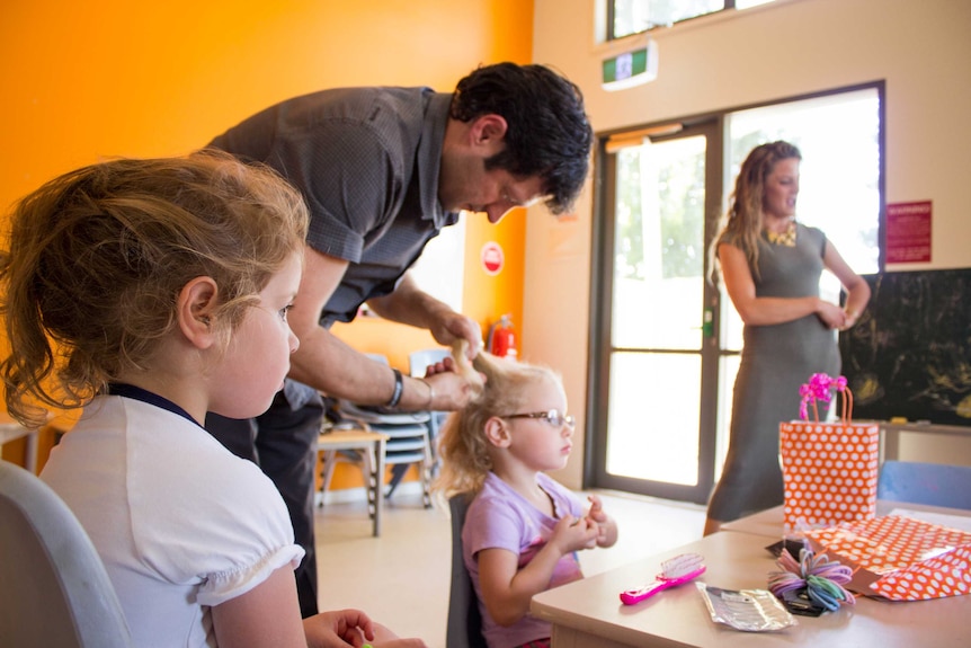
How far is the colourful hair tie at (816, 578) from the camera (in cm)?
104.4
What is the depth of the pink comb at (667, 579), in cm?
107.4
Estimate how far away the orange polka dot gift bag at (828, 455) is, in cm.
144.9
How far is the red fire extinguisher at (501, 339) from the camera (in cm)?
581.6
